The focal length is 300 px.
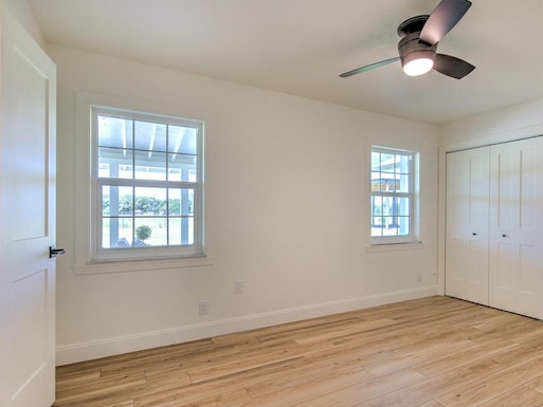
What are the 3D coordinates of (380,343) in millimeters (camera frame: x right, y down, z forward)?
(1028, 1314, 2641)

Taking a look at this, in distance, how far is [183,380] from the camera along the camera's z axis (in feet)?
7.05

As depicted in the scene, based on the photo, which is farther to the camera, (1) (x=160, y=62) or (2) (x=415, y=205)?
(2) (x=415, y=205)

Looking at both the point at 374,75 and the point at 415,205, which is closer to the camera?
the point at 374,75

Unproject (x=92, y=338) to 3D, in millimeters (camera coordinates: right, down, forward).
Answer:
(-1466, 1130, 2539)

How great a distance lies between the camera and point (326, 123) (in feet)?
11.7

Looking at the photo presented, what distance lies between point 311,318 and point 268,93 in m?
2.54

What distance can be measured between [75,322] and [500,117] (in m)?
4.98

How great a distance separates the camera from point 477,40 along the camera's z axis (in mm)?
2205

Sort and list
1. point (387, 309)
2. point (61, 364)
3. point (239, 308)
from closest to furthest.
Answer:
point (61, 364), point (239, 308), point (387, 309)

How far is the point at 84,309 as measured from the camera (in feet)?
8.32

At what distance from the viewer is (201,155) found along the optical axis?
9.87ft

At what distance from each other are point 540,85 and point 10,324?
454 cm

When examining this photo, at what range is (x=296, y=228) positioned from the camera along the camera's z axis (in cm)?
335

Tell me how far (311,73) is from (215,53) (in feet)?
2.87

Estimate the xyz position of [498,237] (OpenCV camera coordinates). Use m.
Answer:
(2.89, 0.43, 3.55)

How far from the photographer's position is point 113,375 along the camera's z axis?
2242 mm

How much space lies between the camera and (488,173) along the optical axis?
3.69 m

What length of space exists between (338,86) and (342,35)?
2.89ft

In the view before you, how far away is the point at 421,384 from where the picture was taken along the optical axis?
1.95 meters

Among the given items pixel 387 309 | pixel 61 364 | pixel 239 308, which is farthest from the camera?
pixel 387 309

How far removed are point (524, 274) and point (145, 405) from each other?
4.06m

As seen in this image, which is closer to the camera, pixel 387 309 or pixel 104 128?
pixel 104 128
